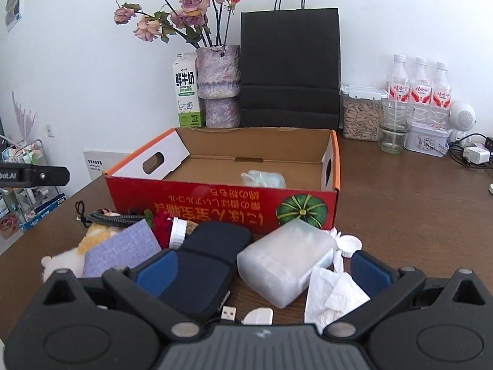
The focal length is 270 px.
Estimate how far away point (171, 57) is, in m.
0.793
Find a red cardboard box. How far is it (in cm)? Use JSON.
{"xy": [225, 206], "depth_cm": 32.1}
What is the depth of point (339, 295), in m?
0.214
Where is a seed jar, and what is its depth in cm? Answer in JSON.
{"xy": [361, 116], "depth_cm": 60.4}
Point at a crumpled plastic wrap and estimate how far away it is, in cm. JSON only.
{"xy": [264, 179], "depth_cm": 34.5}
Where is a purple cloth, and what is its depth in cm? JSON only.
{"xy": [121, 249], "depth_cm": 24.0}
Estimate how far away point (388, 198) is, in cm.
39.9
